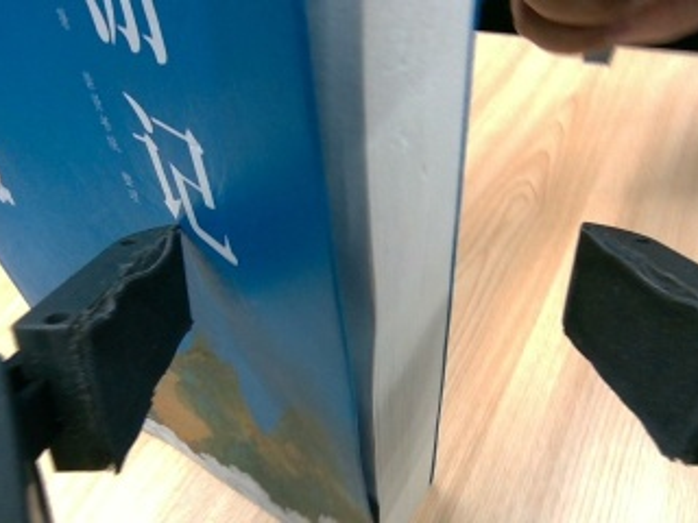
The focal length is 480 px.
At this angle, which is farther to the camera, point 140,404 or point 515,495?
point 515,495

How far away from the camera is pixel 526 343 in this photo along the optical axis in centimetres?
21.5

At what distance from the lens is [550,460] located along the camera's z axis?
0.18m

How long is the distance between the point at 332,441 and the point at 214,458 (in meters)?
0.09

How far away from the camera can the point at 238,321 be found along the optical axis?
100 millimetres

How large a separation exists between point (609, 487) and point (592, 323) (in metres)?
0.13

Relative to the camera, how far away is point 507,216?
10.84 inches

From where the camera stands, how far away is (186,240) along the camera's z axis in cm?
9.5

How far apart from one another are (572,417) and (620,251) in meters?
0.14

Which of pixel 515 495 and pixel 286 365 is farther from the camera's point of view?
pixel 515 495

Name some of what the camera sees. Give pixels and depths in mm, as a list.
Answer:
- book [245, 219]: 85 mm

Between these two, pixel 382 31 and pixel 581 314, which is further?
pixel 581 314

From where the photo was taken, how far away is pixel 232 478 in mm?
180

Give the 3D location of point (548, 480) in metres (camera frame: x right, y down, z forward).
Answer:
(0.074, 0.081, 0.174)

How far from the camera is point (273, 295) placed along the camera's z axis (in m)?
0.09

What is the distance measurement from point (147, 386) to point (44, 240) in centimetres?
11.1

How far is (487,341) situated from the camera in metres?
0.22

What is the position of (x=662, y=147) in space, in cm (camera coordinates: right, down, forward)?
(20.3, -7.4, 30.5)
